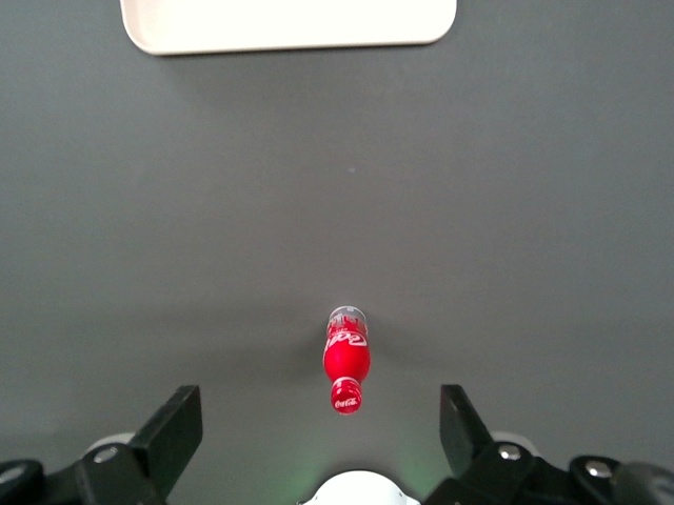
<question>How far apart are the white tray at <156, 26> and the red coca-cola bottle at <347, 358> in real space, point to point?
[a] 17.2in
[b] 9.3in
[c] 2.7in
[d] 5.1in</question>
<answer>[a]</answer>
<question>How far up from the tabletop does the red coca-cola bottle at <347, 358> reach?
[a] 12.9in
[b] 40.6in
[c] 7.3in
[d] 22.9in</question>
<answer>[c]</answer>
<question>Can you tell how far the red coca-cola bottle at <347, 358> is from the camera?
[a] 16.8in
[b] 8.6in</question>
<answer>[a]</answer>
